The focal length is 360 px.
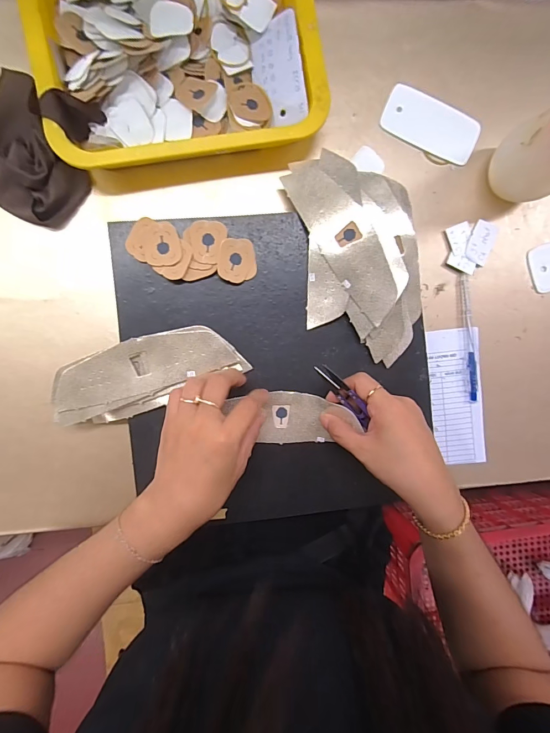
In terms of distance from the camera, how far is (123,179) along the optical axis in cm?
36.2

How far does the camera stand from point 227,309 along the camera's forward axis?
0.35 meters

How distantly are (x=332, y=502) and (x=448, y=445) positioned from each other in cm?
14.8

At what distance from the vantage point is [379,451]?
304 mm

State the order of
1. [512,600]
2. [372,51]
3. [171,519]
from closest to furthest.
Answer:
[171,519] → [512,600] → [372,51]

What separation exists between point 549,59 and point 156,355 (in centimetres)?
51.7

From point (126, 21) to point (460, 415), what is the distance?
503mm

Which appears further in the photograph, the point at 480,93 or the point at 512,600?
the point at 480,93

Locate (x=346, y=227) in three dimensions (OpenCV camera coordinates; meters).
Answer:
(0.067, -0.131, 0.336)

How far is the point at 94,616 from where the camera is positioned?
0.943ft

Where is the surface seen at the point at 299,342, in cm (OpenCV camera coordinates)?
(2.4, -2.4, 35.7)

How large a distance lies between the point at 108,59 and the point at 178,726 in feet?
1.60

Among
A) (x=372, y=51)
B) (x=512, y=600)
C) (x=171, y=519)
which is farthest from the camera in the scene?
(x=372, y=51)

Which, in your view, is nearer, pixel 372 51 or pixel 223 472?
pixel 223 472

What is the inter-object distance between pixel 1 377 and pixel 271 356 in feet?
0.88

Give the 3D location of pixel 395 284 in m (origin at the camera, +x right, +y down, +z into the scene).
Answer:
(0.113, -0.076, 0.334)

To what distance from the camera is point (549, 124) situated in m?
0.30

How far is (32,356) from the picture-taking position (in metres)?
0.35

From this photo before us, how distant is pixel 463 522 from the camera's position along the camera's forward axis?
0.29 m

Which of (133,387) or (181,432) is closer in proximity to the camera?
(181,432)

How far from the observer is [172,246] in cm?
33.8

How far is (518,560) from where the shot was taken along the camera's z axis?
767 millimetres

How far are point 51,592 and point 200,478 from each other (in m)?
0.15
